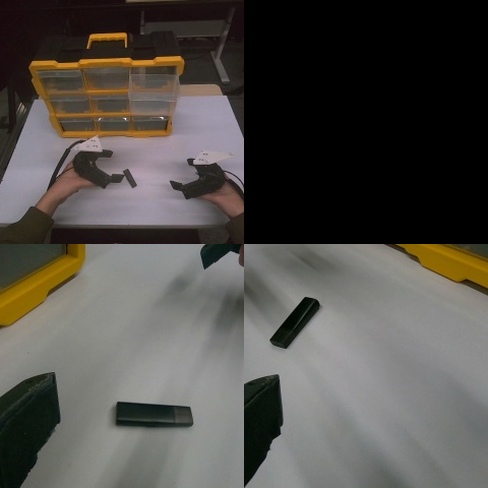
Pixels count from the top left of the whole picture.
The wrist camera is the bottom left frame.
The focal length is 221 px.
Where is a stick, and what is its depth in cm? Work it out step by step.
Pixel: (154, 414)
Endpoints: (116, 413), (191, 416)
Apparent size = sqrt((191 - 116)^2 + (416 - 413)^2) = 75 px
Actual size: about 5.9 cm
Distance = focal length * actual size / apparent size = 221 * 5.9 / 75 = 17.4 cm
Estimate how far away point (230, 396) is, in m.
0.20
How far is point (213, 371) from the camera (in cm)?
22.0
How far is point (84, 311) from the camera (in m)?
0.24
